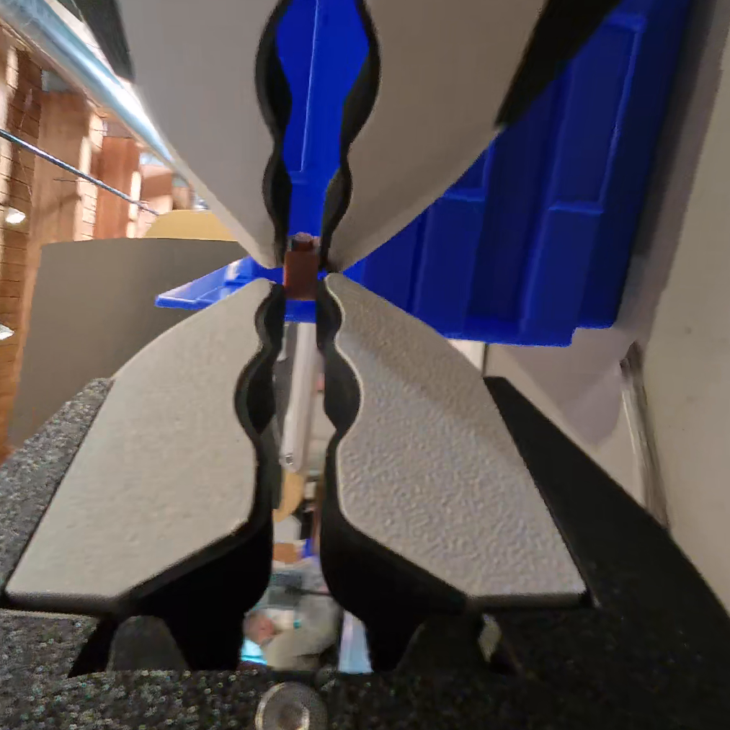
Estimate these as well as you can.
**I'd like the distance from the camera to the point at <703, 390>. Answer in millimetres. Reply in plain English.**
The distance between the lens and the point at <703, 390> is 230 millimetres.

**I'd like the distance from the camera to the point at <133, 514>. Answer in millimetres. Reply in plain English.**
The distance between the lens and the point at <133, 514> is 71 millimetres.

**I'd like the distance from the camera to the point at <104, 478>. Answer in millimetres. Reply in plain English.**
The distance between the lens and the point at <104, 478> is 75 millimetres.

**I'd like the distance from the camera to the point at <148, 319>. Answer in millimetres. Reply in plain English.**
The distance between the lens and the point at <148, 319> is 660 millimetres.

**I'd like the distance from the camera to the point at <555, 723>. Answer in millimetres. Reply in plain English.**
The distance between the lens and the point at <555, 723> is 54 millimetres.

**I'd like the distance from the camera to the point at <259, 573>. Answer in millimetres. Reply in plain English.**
The distance between the lens and the point at <259, 573> is 77 millimetres.

